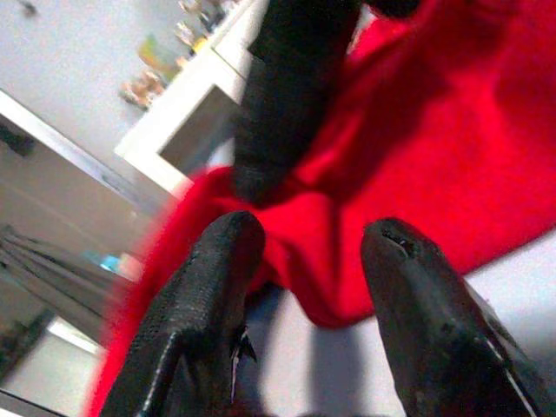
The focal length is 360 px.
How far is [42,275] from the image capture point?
103.1 cm

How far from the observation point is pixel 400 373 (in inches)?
2.93

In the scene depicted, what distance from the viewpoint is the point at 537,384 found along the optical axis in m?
0.06

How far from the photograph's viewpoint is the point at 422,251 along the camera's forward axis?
0.07 meters

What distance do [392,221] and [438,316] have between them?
0.106ft

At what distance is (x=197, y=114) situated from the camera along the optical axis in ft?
3.18

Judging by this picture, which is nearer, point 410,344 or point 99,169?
point 410,344

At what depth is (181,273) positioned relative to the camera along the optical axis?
0.07 metres

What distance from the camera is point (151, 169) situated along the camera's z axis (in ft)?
3.11

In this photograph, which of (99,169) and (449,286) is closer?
(449,286)

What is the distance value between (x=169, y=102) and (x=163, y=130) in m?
0.08

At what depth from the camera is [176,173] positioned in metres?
0.96

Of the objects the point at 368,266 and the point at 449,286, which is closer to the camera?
the point at 449,286

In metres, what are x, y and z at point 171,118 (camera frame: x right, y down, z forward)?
(-0.295, -0.249, 0.944)

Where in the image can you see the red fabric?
(453, 138)

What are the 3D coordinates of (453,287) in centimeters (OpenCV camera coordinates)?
(3.2, 1.4, 6.4)

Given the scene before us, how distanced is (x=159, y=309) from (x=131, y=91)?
1193mm

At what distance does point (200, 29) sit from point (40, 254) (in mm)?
840
